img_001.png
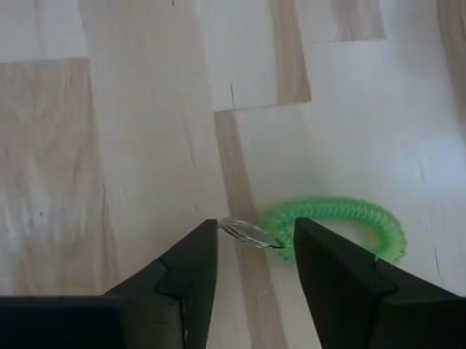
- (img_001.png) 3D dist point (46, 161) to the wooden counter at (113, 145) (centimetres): 2.3
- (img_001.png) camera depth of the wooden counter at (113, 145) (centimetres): 11.6
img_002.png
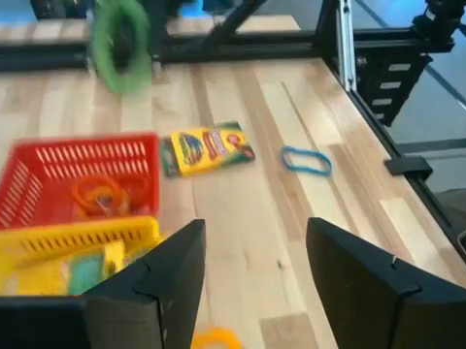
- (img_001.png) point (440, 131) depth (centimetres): 14.9
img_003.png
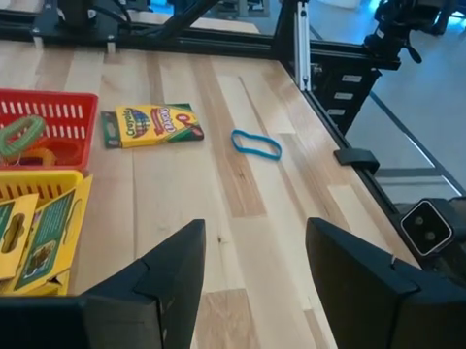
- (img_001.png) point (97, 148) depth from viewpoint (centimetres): 11.5
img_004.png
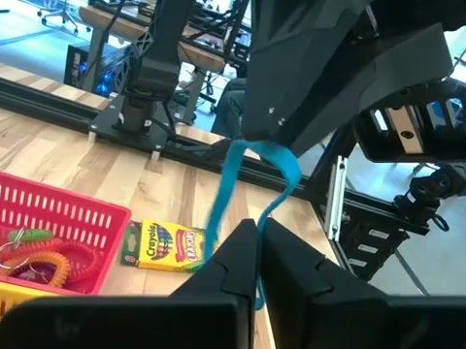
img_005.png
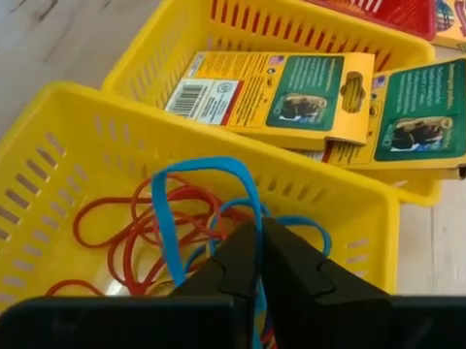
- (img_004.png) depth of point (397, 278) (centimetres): 208.2
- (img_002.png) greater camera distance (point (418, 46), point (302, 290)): point (418, 46)
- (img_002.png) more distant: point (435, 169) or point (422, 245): point (435, 169)
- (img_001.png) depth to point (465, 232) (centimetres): 14.6
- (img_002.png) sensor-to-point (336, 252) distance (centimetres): 8.3
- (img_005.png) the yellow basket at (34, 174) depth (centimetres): 13.3
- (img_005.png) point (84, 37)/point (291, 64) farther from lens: point (84, 37)
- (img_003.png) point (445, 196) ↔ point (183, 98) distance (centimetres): 185.8
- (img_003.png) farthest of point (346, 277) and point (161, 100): point (161, 100)
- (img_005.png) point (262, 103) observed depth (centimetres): 17.8
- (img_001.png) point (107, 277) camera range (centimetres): 11.1
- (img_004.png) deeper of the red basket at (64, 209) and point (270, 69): red basket at (64, 209)
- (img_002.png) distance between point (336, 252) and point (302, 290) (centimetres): 24.2
